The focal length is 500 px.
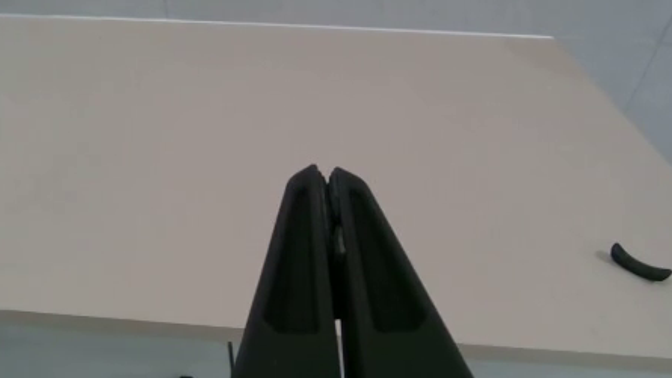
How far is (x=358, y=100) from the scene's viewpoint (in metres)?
0.595

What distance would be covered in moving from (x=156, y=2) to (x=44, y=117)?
0.350m

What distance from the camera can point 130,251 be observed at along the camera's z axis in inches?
15.07

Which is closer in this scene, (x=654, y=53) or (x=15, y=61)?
(x=15, y=61)

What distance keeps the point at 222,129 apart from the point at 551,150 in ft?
1.163

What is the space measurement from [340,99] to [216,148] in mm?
173

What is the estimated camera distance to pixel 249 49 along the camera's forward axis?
0.686m

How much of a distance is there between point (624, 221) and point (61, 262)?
19.23 inches

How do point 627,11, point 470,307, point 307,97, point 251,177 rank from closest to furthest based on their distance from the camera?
point 470,307, point 251,177, point 307,97, point 627,11

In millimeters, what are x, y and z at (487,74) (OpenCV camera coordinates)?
(197, -150, 674)

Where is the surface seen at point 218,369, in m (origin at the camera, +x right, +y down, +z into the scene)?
(-0.094, 0.144, 0.382)

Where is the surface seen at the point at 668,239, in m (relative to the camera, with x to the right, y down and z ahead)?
(0.290, 0.045, 0.458)

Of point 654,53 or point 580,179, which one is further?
point 654,53

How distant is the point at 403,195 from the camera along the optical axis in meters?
0.466

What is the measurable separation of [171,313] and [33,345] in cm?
13.0

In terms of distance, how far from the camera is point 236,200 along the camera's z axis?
44.1 cm

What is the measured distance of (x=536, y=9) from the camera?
0.805 meters

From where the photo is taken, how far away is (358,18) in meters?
0.808

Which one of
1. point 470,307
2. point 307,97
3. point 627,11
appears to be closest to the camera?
point 470,307

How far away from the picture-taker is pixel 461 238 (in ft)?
1.414

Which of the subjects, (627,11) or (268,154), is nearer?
(268,154)

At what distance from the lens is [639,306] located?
1.298ft

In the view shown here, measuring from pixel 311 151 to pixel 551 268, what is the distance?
0.242 metres
